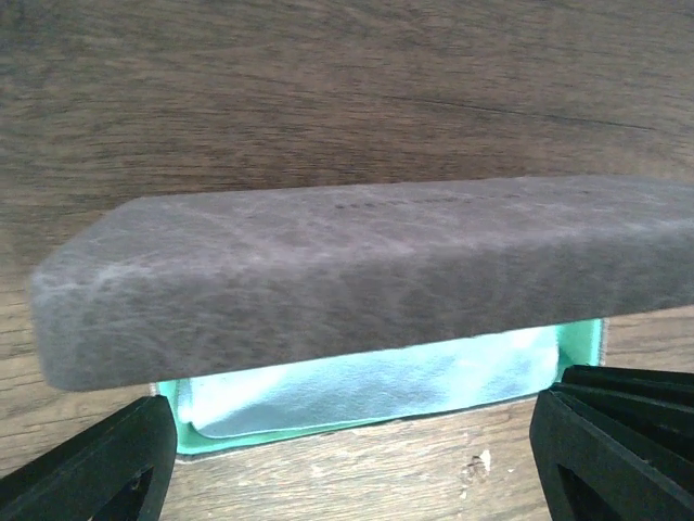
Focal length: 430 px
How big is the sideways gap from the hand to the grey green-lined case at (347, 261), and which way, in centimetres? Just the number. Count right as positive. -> -0.1
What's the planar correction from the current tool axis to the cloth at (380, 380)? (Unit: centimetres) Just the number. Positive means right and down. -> (+0.9, +2.7)
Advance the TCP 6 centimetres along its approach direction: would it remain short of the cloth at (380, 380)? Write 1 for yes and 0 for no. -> 0
